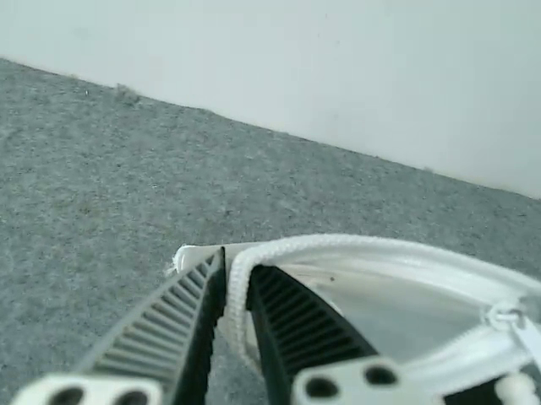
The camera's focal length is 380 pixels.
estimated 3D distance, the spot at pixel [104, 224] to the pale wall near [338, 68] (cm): 27.5
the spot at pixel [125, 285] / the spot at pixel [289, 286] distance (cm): 22.8
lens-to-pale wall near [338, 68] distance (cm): 39.8
